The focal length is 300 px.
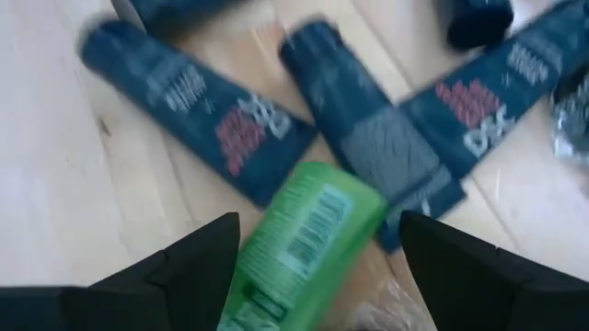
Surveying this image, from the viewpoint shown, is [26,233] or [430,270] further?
[26,233]

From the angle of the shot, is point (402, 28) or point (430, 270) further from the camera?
point (402, 28)

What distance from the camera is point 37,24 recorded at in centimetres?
15.7

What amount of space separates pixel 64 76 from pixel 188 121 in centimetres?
7.9

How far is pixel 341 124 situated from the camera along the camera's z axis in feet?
0.406

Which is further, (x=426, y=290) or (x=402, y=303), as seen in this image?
(x=402, y=303)

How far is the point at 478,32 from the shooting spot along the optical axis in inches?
5.65

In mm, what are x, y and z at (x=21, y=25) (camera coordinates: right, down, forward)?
(-145, -76, 157)

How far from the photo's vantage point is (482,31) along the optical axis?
0.468 feet

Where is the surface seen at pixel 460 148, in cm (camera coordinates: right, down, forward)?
(7.4, -0.9, 13.4)

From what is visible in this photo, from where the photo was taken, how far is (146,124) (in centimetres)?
14.0

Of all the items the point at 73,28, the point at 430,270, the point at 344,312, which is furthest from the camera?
the point at 73,28

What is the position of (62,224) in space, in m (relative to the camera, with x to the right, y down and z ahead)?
(-0.097, 0.023, 0.122)

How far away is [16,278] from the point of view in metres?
0.115

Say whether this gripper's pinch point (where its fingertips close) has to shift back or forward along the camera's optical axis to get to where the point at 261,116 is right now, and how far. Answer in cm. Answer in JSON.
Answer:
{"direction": "forward", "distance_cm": 2.2}

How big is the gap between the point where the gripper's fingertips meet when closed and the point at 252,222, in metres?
0.033

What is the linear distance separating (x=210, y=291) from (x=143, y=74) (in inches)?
3.63

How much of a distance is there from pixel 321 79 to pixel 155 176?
3.30 inches

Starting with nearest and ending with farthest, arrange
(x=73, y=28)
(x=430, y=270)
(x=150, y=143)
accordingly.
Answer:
(x=430, y=270) → (x=150, y=143) → (x=73, y=28)

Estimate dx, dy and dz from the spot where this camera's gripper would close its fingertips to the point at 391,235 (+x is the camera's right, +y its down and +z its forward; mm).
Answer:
(29, 9, 14)

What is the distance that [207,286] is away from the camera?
0.251 feet

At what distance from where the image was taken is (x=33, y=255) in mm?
118

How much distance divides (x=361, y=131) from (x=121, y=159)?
107 millimetres

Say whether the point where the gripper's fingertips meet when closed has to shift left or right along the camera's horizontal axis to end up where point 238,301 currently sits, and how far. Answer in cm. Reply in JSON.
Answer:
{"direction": "left", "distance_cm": 2.8}

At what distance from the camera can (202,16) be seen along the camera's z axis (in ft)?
0.511

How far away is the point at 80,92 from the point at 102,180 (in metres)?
0.050

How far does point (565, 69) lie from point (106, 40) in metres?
0.201
